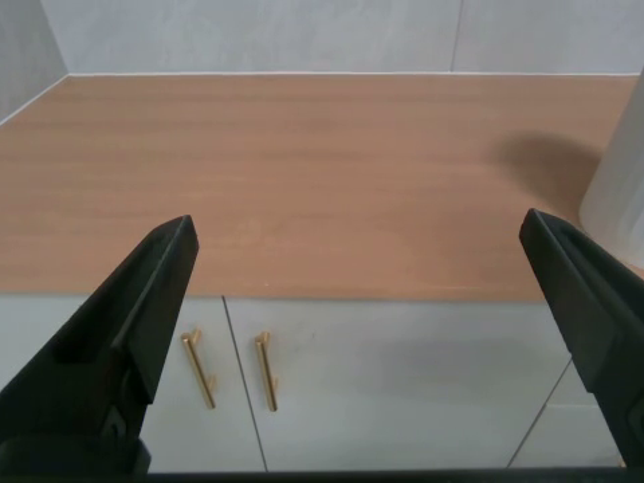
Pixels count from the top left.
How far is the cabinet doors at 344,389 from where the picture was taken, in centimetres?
It's 55.2 cm away.
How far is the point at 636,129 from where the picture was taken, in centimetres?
It's 39.0 cm away.
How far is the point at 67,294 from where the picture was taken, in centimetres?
It's 41.6 cm away.
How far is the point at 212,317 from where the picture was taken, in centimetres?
It's 44.4 cm away.
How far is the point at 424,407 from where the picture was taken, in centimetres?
It's 58.6 cm away.
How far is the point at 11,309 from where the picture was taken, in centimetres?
It's 43.7 cm away.
